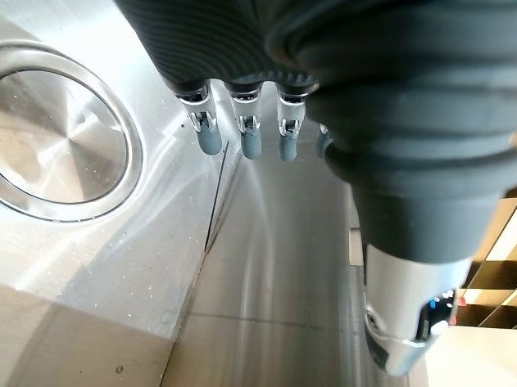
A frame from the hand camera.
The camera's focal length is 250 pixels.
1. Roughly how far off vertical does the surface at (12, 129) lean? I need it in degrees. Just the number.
88
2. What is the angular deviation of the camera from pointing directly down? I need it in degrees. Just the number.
66
